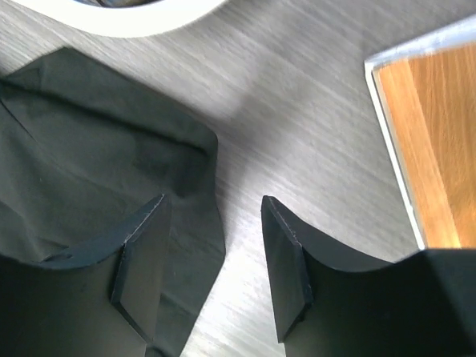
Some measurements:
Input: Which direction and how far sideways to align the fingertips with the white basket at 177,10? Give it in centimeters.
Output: Left by 1.5 centimeters
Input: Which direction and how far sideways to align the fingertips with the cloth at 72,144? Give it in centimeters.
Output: Left by 10.9 centimeters
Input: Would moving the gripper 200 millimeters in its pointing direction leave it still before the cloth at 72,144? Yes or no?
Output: No
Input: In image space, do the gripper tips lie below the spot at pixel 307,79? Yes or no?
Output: Yes
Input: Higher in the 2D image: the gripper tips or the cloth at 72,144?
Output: The cloth at 72,144
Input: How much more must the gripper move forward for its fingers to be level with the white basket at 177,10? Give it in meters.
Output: 0.050 meters
